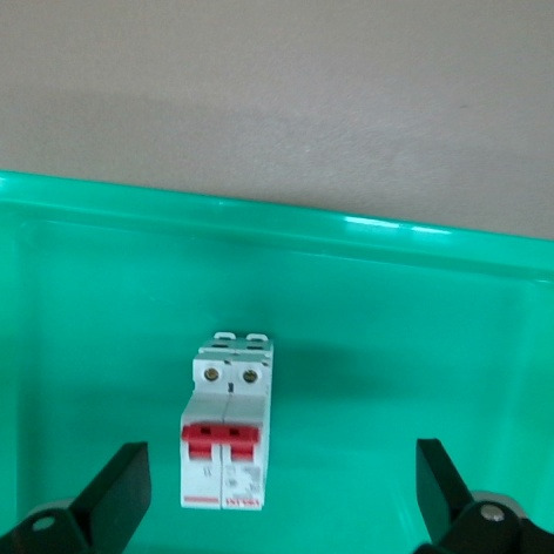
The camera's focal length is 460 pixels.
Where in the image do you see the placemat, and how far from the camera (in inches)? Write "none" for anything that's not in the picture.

none

Point to the breaker, then give the depth in inches. Write "none" for anything that's not in the picture.

(228, 437), 7.1 in

